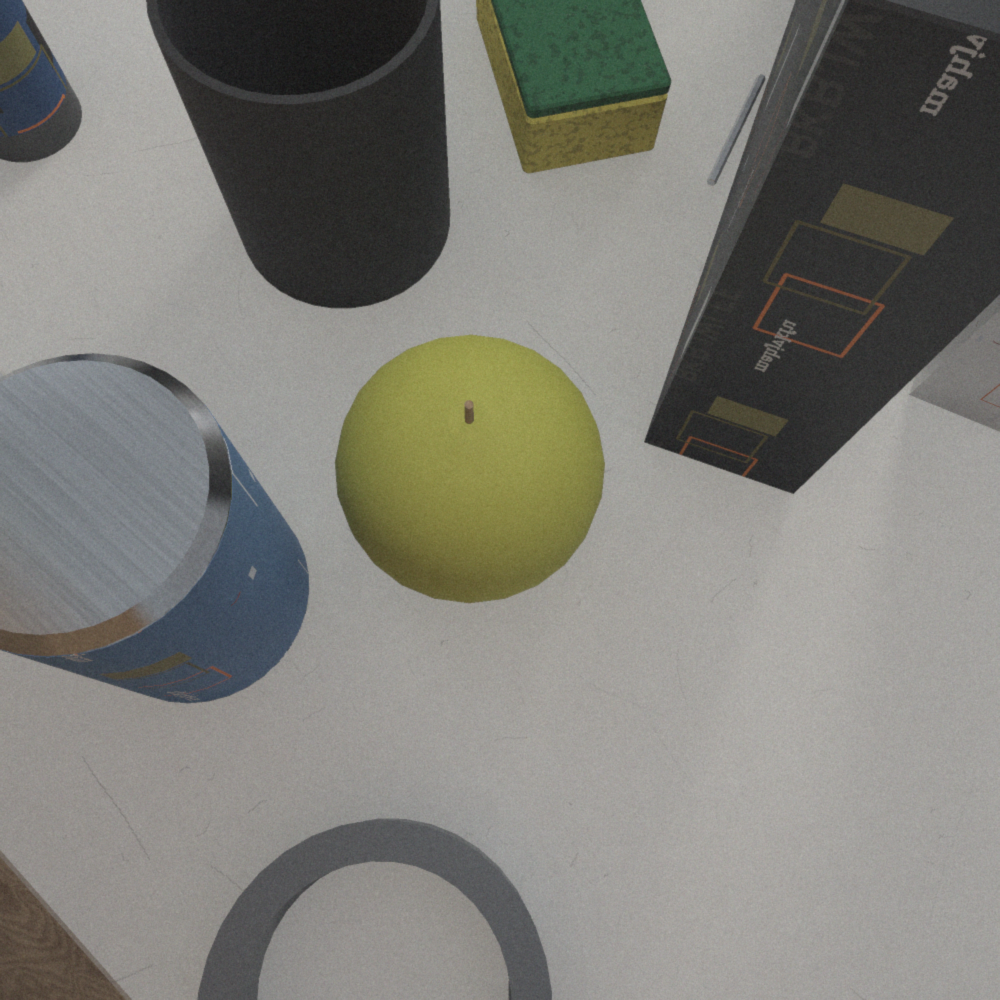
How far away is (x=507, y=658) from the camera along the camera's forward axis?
0.303 meters

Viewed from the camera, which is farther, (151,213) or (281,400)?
(151,213)

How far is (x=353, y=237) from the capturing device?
0.303 m

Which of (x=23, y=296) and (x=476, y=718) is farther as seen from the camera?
(x=23, y=296)

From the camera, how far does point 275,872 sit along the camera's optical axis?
258 millimetres

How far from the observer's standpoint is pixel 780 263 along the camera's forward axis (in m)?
0.212

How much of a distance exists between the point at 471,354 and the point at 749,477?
123mm

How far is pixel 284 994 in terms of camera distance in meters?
0.270

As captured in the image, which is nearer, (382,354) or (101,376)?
(101,376)

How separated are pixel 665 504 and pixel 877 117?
0.173m

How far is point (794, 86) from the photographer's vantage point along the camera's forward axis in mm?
203

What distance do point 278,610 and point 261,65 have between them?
0.648 ft

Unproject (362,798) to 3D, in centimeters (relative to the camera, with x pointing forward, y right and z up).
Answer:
(28.8, -4.4, -9.6)

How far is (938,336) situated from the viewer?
216 millimetres

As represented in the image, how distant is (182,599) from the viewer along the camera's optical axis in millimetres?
201

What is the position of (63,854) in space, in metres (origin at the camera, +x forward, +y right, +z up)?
(0.281, -0.137, -0.111)

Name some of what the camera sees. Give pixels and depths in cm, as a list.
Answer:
- can (138, 535): 20.1 cm

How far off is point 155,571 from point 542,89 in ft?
0.769
